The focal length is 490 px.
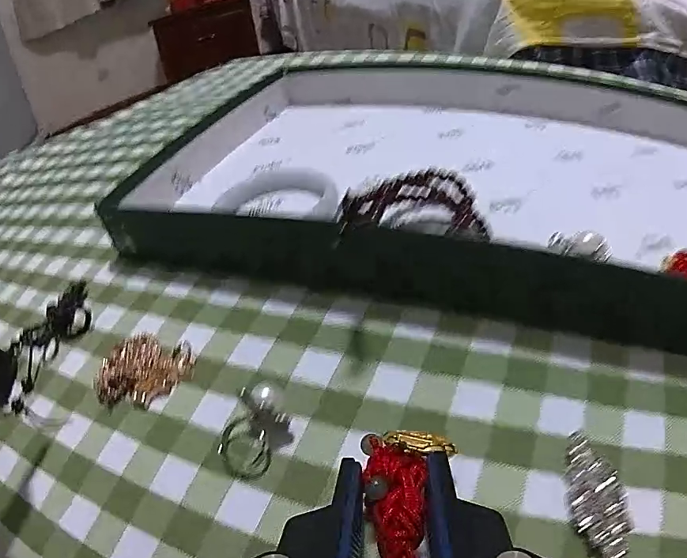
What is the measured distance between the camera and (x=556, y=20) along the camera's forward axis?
50.1 cm

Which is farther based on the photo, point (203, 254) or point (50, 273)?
point (50, 273)

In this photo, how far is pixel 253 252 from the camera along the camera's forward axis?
20.4cm

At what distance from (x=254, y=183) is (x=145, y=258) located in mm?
72

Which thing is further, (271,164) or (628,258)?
(271,164)

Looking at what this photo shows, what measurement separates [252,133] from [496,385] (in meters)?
0.271

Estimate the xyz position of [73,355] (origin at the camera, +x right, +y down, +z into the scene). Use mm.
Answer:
(-127, 31, 200)

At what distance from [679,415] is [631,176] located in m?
0.161

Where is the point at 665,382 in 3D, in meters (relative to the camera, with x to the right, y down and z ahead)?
(0.111, 0.033, 0.139)

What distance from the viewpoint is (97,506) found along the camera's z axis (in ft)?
0.456

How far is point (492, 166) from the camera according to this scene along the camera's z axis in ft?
0.850

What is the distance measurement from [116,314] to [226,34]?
2.105 meters

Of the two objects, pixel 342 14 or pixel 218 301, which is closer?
pixel 218 301

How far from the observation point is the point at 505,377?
15.3 centimetres

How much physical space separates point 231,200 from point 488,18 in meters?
0.429

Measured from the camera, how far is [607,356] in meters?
0.152

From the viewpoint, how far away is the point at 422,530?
107 millimetres

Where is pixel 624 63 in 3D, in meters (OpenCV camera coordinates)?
(0.369, -0.313, 0.538)

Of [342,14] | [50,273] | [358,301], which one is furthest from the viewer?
[342,14]

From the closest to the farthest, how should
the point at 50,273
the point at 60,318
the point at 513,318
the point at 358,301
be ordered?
the point at 513,318
the point at 358,301
the point at 60,318
the point at 50,273

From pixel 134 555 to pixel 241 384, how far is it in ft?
0.236

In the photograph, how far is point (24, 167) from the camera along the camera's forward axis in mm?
456

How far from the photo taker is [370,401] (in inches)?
6.14
